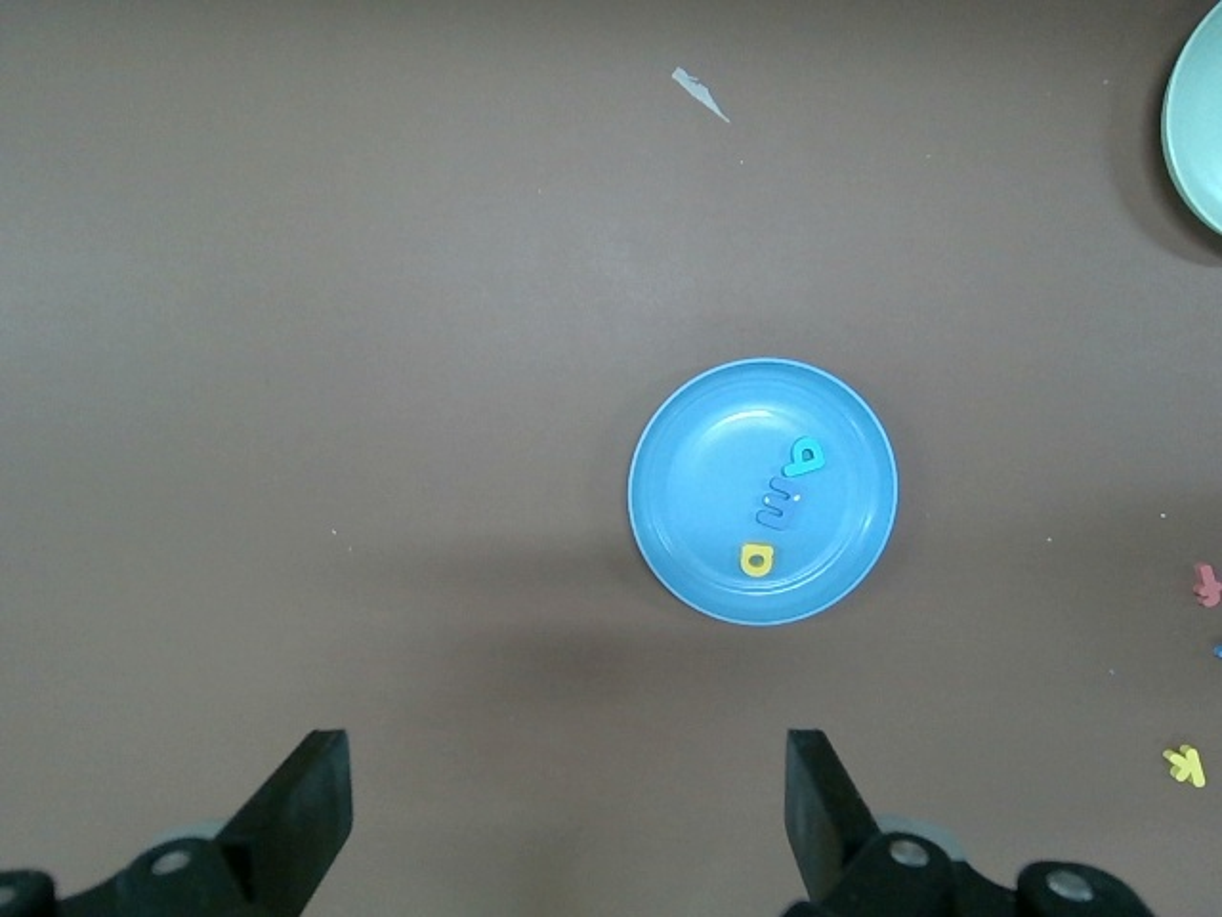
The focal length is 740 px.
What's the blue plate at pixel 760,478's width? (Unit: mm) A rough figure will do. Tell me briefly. The blue plate at pixel 760,478 measures 196 millimeters across.
